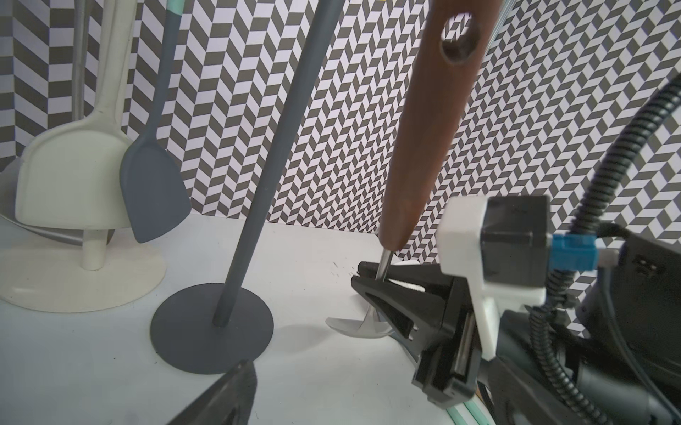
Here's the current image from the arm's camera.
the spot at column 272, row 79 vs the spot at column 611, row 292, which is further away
spot at column 272, row 79
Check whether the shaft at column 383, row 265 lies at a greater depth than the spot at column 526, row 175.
nope
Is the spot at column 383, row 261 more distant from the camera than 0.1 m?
yep
